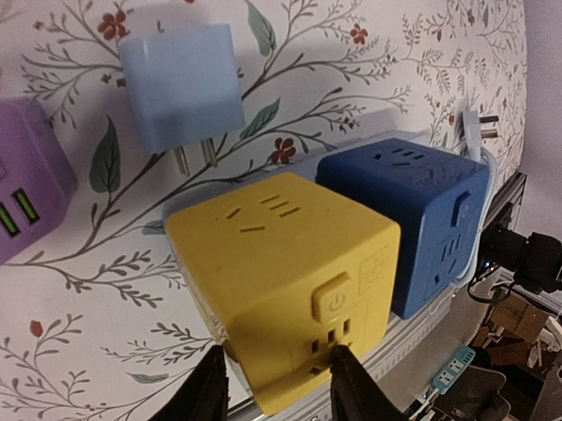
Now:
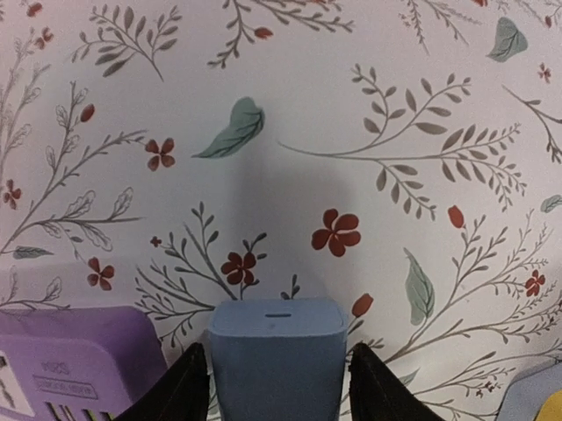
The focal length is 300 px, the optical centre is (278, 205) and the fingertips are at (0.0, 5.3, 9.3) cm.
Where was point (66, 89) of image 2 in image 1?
out of view
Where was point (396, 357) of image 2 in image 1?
[257, 86]
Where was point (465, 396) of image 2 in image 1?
[331, 130]
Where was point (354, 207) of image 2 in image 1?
out of view
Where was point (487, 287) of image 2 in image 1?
[317, 29]
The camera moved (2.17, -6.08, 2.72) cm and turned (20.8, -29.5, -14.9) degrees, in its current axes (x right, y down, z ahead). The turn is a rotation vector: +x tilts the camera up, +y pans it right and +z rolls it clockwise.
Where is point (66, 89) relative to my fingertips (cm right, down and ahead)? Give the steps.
Same point in image 1: out of view, so can't triangulate
Depth ≈ 9.9 cm
Right of the camera ≈ -9.0 cm
Down from the camera ≈ -4.9 cm
From the fingertips = (right, down, depth) - fingertips = (-9.0, -4.9, 9.9) - (0.0, 5.3, 9.3) = (-9.0, -10.2, 0.6) cm
Would the fingertips close on that exact spot? no
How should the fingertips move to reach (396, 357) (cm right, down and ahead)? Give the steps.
Same point in image 1: (257, 86)
Lens distortion: too large to triangulate
Depth ≈ 10.5 cm
Right of the camera ≈ 4.8 cm
Down from the camera ≈ 6.2 cm
From the fingertips = (right, down, depth) - fingertips = (4.8, 6.2, 10.5) - (0.0, 5.3, 9.3) = (4.8, 0.9, 1.2) cm
Would the fingertips close on that exact spot? maybe
